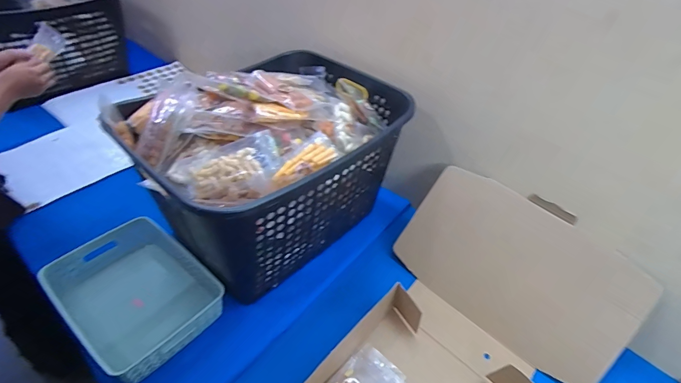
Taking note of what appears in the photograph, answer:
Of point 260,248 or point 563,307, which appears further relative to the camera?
point 563,307

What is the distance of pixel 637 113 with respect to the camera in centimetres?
61.1

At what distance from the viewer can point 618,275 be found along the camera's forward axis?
724mm

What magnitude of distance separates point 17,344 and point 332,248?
1143mm

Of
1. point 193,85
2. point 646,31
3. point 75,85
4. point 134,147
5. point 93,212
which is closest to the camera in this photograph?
point 646,31

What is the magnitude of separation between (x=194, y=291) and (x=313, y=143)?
1.392 ft

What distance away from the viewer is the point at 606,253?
2.415 feet

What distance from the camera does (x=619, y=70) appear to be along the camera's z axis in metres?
0.604

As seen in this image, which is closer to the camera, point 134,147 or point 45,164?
point 134,147

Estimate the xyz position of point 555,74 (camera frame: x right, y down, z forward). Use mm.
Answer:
(409, -222, 682)

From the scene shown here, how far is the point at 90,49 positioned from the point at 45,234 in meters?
0.746

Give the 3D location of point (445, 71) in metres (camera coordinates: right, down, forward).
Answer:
(0.243, -0.277, 0.829)

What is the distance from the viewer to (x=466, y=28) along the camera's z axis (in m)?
0.761

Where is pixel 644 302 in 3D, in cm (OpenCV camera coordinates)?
(59.0, 21.5, 69.7)

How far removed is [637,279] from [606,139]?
29.4 cm

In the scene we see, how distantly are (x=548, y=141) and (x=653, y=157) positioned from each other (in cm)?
16.3

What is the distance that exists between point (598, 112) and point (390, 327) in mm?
578

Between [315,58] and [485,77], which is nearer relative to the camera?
[485,77]

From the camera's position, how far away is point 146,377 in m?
0.644

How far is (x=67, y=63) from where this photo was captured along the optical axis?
1.209 m

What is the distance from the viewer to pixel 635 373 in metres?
0.761

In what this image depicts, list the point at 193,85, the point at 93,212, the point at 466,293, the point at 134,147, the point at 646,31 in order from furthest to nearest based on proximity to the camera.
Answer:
the point at 93,212
the point at 466,293
the point at 193,85
the point at 134,147
the point at 646,31

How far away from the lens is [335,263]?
34.34 inches
